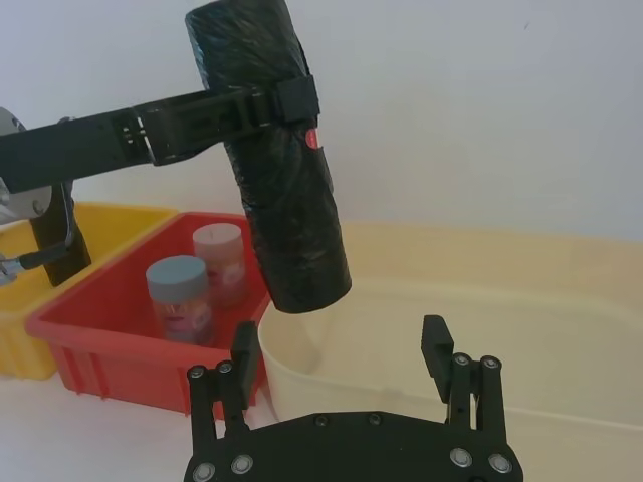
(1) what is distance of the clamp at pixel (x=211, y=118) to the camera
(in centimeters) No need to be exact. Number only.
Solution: 17
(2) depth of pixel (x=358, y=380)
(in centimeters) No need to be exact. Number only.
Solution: 33
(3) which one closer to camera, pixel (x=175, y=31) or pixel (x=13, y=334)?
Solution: pixel (x=13, y=334)
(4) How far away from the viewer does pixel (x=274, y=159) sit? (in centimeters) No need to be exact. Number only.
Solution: 19
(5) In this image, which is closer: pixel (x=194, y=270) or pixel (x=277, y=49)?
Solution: pixel (x=277, y=49)
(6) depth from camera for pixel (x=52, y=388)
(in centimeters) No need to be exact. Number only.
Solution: 32
